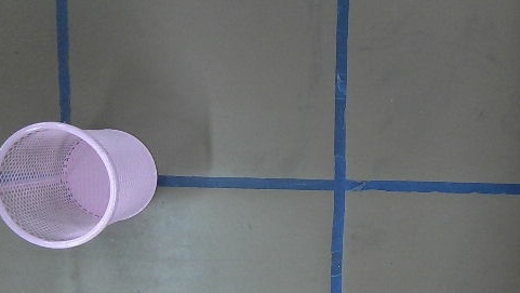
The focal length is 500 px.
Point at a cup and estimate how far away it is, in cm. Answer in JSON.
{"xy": [67, 183], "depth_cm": 44.9}
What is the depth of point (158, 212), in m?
0.459
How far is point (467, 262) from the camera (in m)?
0.465
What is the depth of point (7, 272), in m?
0.468
